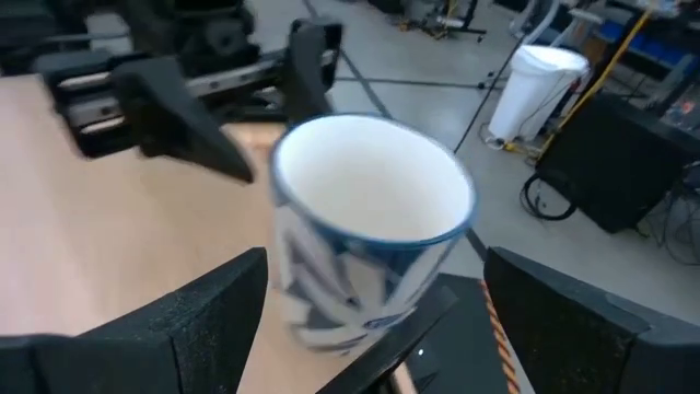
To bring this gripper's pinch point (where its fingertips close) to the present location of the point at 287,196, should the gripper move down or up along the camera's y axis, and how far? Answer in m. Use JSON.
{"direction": "up", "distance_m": 0.019}

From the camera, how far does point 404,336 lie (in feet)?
0.587

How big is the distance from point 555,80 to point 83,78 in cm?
254.9

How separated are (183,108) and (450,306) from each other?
17.9 cm

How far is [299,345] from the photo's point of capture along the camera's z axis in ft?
0.645

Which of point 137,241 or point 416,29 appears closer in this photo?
point 137,241

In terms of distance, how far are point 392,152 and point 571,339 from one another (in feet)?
0.336

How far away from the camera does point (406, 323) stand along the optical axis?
185 mm

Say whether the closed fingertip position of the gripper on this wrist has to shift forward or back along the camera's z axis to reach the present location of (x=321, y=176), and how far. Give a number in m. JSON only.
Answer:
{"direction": "forward", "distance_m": 0.032}

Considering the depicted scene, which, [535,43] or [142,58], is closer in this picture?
[142,58]

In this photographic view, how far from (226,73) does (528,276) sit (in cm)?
20.9

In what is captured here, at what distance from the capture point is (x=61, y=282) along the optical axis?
0.648 ft

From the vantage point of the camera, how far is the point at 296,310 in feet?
0.516

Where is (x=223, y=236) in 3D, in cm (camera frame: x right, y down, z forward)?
(-8.4, 2.6, 24.2)

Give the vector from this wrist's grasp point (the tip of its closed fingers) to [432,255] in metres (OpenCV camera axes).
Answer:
(0.020, 0.001, 0.017)

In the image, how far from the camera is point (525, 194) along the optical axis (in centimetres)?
199.3

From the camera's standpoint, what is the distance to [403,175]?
14.9 cm

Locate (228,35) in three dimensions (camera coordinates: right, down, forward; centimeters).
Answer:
(-7.4, -10.2, 21.9)

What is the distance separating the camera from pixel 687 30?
72.24 inches

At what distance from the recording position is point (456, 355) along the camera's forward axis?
1.131 m

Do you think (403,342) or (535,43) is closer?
(403,342)

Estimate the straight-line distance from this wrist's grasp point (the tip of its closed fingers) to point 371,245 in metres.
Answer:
0.007

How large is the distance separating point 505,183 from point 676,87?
44.84 inches

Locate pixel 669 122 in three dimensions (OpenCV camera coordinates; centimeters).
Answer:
(170.3, -40.6, 184.7)

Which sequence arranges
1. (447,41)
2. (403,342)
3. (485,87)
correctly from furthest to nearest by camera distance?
(447,41)
(485,87)
(403,342)

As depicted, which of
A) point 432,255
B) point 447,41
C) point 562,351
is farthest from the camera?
point 447,41

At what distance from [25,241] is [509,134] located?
8.731 ft
